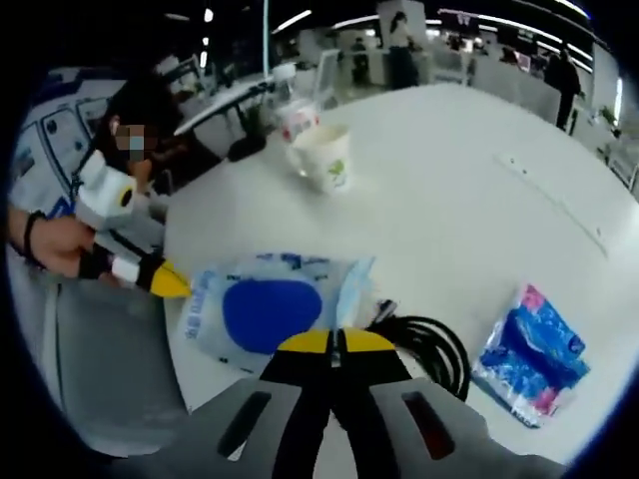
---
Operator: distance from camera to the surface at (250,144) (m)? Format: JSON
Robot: {"answer_m": 0.432}
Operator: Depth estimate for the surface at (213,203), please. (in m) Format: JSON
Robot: {"answer_m": 0.342}
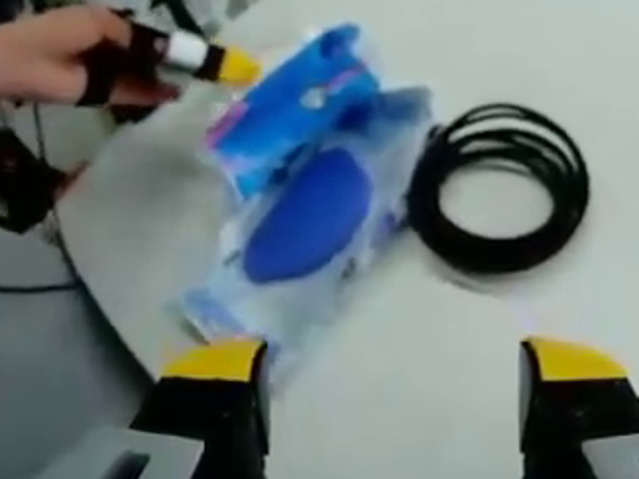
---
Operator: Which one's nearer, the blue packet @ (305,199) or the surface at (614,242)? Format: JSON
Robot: {"answer": "surface at (614,242)"}
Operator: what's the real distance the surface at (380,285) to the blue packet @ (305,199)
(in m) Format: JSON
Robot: {"answer_m": 0.085}
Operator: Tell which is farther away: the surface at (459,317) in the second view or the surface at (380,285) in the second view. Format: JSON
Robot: {"answer": "surface at (380,285) in the second view"}
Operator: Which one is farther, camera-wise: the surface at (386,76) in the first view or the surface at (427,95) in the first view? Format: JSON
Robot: {"answer": "surface at (386,76) in the first view"}
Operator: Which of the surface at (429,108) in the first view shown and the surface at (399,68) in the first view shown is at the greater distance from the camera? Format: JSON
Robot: {"answer": "surface at (399,68) in the first view shown"}
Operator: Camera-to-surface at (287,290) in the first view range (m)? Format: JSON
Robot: {"answer_m": 0.191}
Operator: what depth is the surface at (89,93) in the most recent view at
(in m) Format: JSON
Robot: {"answer_m": 0.287}
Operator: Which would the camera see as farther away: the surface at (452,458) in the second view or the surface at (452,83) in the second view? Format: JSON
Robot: {"answer": "surface at (452,83) in the second view"}
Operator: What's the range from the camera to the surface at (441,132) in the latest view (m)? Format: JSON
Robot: {"answer_m": 0.245}
